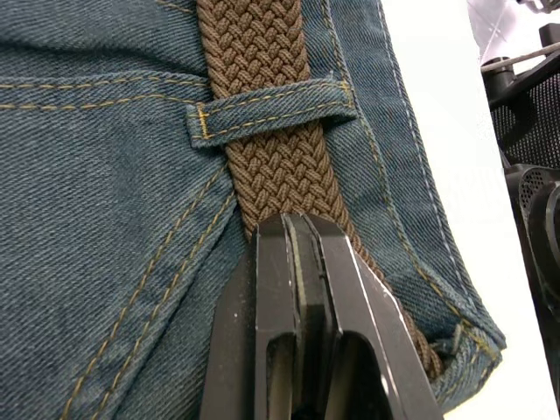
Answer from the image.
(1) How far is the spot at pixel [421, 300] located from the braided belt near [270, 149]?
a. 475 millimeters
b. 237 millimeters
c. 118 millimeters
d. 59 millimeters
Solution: d
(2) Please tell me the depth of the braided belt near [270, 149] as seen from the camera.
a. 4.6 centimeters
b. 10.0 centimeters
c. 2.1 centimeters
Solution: b
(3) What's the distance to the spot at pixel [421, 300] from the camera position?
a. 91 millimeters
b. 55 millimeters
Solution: a
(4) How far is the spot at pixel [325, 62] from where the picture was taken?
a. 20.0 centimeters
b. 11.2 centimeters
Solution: b
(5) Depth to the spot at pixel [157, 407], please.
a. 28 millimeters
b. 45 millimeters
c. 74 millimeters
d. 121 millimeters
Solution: c
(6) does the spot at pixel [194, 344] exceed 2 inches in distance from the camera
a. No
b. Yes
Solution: b
